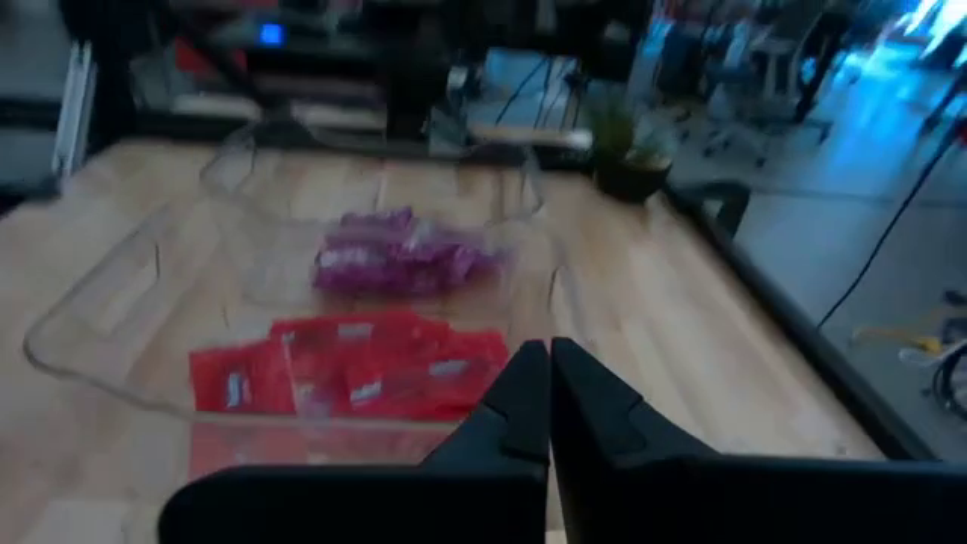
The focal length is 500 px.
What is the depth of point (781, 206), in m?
3.042
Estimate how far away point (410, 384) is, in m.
0.302
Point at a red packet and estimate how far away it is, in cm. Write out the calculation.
Pixel: (239, 372)
Edge pixels: (193, 384), (290, 375)
Span in pixels = sqrt((290 - 193)^2 + (384 - 375)^2) = 97 px
True span: about 6.0 cm
Depth = focal length * true span / span in pixels = 500 * 6.0 / 97 = 30.9 cm
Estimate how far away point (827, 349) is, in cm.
41.2
